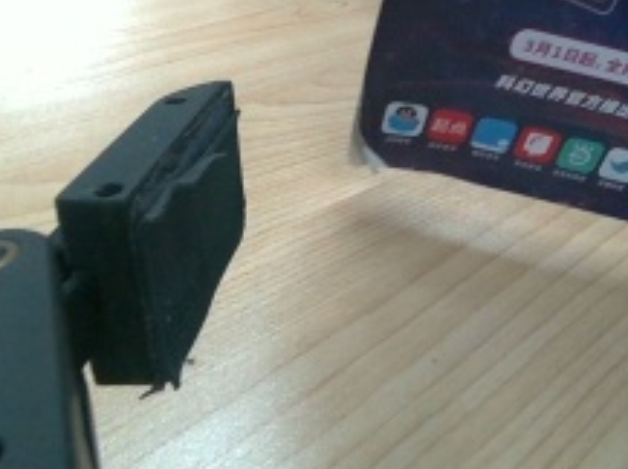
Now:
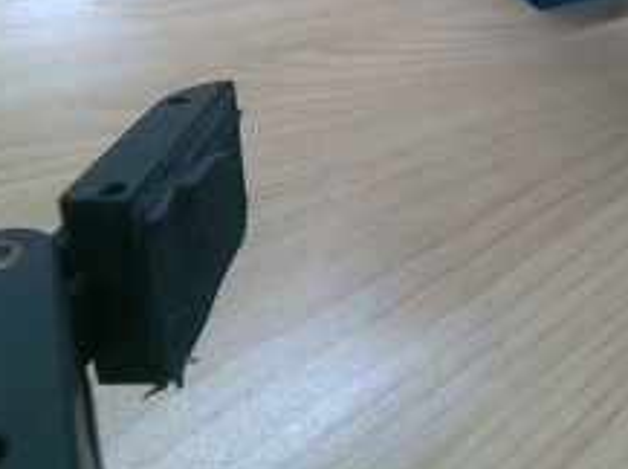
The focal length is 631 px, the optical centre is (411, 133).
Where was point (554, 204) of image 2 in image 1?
[505, 248]
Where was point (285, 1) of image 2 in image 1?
[229, 52]
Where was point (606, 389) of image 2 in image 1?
[557, 448]
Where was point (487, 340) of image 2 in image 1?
[432, 403]
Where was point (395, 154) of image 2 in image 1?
[339, 208]
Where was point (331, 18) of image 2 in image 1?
[276, 67]
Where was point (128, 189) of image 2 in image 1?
on the gripper
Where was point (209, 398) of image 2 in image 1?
out of view
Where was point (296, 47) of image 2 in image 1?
[239, 101]
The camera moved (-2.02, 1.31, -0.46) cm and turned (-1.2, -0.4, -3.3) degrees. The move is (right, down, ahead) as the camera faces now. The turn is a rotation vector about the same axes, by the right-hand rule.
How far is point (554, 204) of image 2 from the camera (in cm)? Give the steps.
Match in image 1: (505, 248)
Lens distortion: small
Corrected for the turn = (505, 248) rotated by (1.2, 0.4, 3.3) degrees = (503, 240)
Shift in x = 503 - 554 = -51 px
Pixels from centre = 503 - 411 = 92 px
Depth = (focal length · move right - pixels from centre · move ahead) / shift = (631 · (-2.02) - 92 · (-0.46)) / (-51) = (-1274.62 - (-42.32)) / (-51) = -1232.3 / (-51) = 24.2 cm
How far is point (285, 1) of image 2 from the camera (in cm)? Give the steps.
Match in image 1: (229, 52)
Lens distortion: small
Corrected for the turn = (229, 52) rotated by (1.2, 0.4, 3.3) degrees = (239, 28)
Shift in x = 239 - 285 = -46 px
Pixels from centre = 239 - 411 = -172 px
Depth = (focal length · move right - pixels from centre · move ahead) / shift = (631 · (-2.02) - (-172) · (-0.46)) / (-46) = (-1274.62 - 79.12) / (-46) = -1353.74 / (-46) = 29.4 cm
